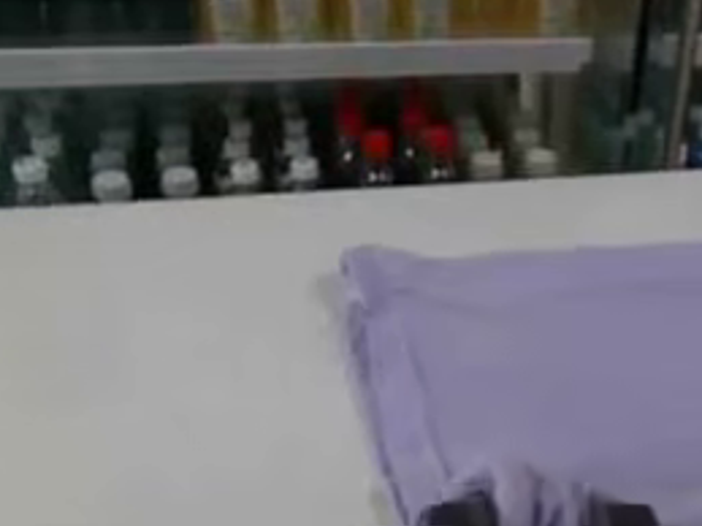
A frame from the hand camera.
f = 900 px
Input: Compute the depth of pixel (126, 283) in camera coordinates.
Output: 43.6 cm
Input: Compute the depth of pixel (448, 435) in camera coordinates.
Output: 33.5 cm
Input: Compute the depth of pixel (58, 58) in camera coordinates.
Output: 96.2 cm
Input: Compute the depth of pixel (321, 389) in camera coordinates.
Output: 36.3 cm
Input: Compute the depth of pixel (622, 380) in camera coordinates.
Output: 35.8 cm
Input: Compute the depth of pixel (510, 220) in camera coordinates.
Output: 48.4 cm
